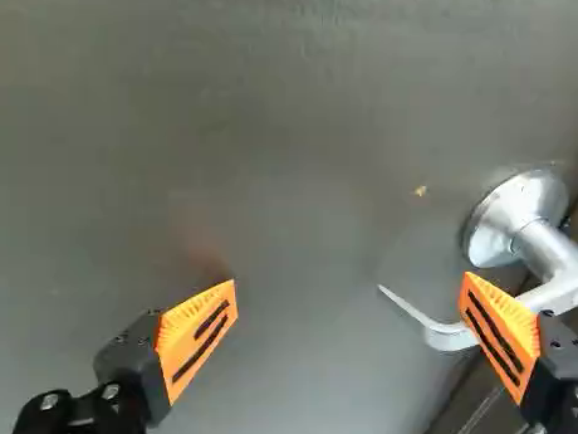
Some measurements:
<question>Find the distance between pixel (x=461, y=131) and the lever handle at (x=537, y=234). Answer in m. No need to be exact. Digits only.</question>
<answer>0.09</answer>
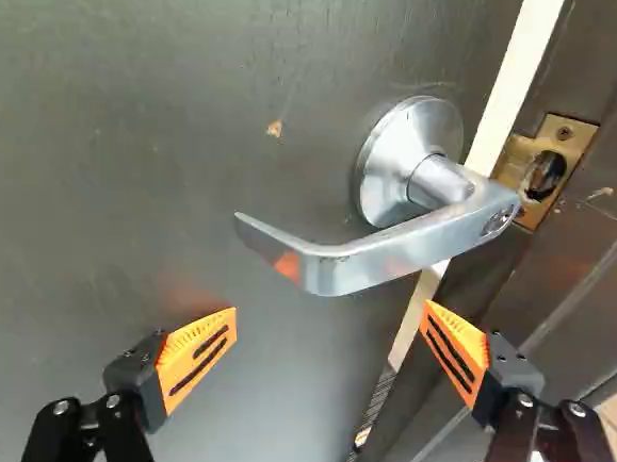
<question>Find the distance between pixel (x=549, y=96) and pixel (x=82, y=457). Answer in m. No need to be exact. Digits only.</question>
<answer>0.28</answer>
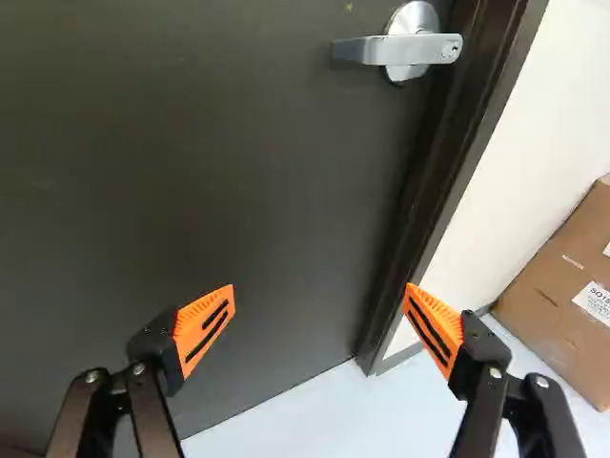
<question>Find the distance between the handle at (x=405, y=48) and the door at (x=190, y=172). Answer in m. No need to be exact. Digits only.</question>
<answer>0.26</answer>
